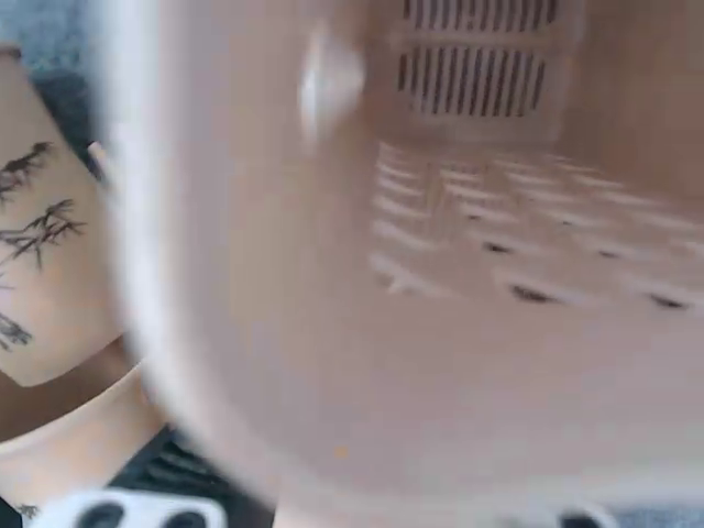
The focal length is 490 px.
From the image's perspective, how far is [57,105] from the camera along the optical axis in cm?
17.8

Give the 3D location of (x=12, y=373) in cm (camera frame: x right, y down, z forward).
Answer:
(-10.9, 3.4, 15.4)

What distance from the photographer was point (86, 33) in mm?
170

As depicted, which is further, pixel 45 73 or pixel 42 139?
pixel 45 73

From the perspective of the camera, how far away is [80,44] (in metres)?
0.171

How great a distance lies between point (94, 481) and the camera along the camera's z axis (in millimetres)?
152

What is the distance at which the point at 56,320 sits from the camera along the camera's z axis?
15.1 centimetres

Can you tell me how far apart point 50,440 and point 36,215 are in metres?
0.065

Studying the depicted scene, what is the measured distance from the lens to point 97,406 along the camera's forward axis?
14.7 cm

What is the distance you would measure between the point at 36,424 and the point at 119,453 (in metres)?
0.025

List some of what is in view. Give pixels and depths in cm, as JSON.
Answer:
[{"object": "cup", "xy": [39, 253], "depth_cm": 14.5}]

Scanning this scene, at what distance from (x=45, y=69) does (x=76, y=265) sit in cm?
7.6

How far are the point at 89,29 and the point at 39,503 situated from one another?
0.155 metres

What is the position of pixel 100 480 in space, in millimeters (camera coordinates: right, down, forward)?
(-81, 66, 153)

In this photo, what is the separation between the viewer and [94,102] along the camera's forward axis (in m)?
0.178

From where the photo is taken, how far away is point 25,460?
0.142 m

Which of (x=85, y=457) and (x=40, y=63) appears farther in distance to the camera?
(x=40, y=63)
